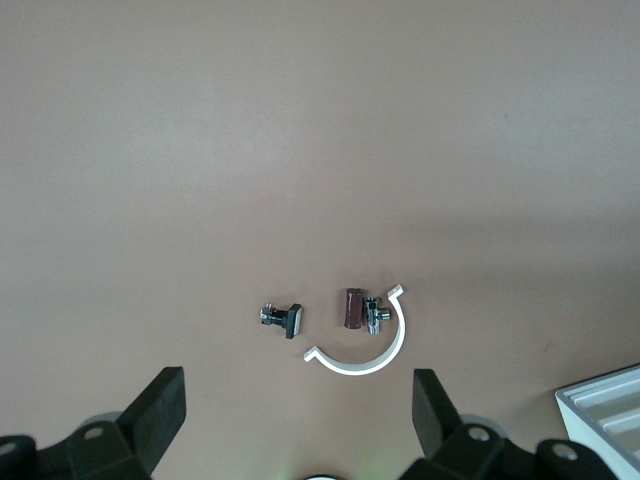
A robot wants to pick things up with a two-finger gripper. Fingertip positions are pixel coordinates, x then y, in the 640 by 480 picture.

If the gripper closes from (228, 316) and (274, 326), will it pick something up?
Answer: No

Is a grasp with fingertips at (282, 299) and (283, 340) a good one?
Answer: Yes

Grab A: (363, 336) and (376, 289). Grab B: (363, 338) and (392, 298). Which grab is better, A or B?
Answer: A

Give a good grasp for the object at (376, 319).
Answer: [[354, 331], [375, 291]]

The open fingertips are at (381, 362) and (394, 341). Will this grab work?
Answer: No

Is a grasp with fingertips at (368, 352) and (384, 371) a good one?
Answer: Yes

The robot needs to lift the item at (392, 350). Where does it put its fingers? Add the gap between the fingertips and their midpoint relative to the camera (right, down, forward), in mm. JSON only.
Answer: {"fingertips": [[380, 342], [395, 361]], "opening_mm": 42, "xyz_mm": [109, 180, 648]}

